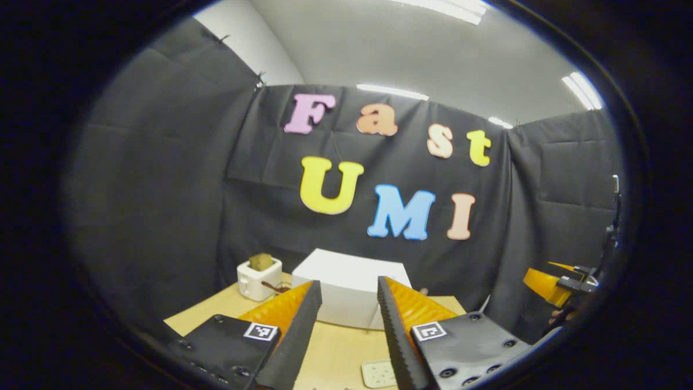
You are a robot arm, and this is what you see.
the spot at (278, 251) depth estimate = 989 millimeters.
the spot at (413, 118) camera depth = 1048 millimeters.
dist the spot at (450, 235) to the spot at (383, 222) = 440 millimeters.
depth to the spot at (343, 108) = 1095 millimeters.
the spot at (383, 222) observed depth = 1017 millimeters.
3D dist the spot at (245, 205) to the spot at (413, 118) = 1223 millimeters.
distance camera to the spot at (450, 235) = 979 millimeters.
